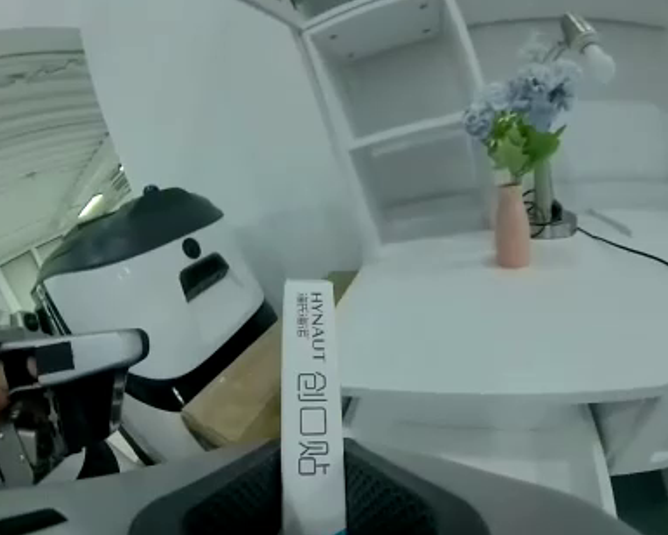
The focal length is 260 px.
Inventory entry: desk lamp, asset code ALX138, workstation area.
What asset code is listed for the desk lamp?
ALX138
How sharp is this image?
The image is somewhat soft and slightly blurry, especially in the background.
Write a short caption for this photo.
Gripper holding a slim box by a white desk
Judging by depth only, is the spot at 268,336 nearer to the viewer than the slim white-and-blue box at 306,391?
No.
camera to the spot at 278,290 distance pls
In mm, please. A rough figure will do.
About 1045 millimetres.
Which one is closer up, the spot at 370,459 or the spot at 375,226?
It looks like the spot at 370,459 is nearer.
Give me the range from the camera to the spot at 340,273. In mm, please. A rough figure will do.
The camera is 821 millimetres from the spot at 340,273.
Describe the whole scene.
A gripper holds a slim white box with printed lettering in front of a white desk with shelves. On the desk are a vase of flowers and a lamp. To the left is a white machine with a dark top, with a brown box near it.
